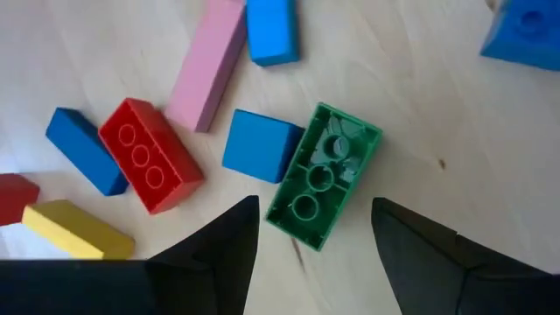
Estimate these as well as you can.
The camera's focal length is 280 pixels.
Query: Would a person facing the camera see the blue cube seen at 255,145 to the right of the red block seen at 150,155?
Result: no
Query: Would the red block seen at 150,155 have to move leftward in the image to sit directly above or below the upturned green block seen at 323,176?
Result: no
